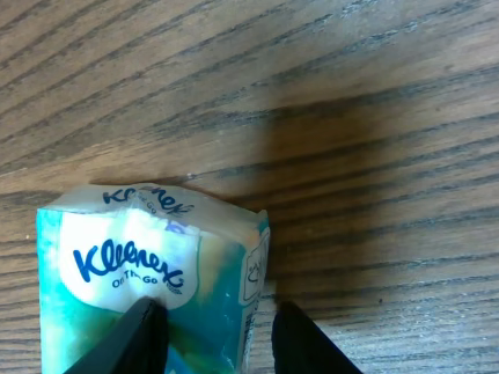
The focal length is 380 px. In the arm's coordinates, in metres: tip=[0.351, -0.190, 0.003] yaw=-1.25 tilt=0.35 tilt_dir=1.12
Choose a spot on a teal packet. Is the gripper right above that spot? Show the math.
Teal packet: at (139, 241)
Going straight down, the gripper lands at: (210, 319)
Error right in the picture ≈ -0.013 m
Error up in the picture ≈ 0.023 m
Picture right, in the arm's axes = (cos(yaw), sin(yaw)) = (cos(-1.25), sin(-1.25)) = (0.315, -0.949)
Picture up, in the arm's axes = (-sin(yaw), cos(yaw)) = (0.949, 0.315)
Move = error right * picture right + error up * picture up = -0.013 * (0.315, -0.949) + 0.023 * (0.949, 0.315) = (0.018, 0.020) m
New position = tip + move = (0.351, -0.190) + (0.018, 0.020) = (0.369, -0.170) m
Distance to move = sqrt(0.018^2 + 0.020^2) = 0.027 m
Lined up (within 0.02 m)? 0.027 >= 0.02, so no
